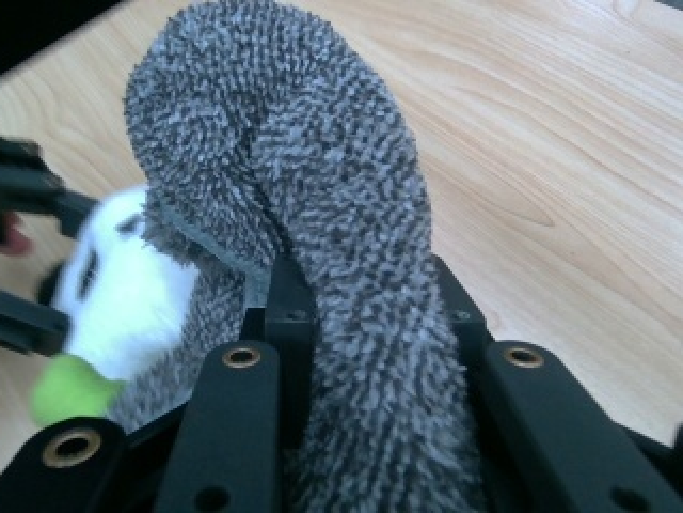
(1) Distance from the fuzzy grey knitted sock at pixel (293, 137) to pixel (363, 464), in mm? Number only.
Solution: 63
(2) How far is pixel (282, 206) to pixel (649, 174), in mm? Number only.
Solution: 242
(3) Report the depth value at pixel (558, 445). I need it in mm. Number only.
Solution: 56
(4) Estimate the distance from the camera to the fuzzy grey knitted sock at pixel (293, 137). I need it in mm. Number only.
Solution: 96
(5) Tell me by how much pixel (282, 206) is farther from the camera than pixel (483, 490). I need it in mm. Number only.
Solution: 26
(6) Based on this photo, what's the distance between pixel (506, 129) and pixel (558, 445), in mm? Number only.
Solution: 257
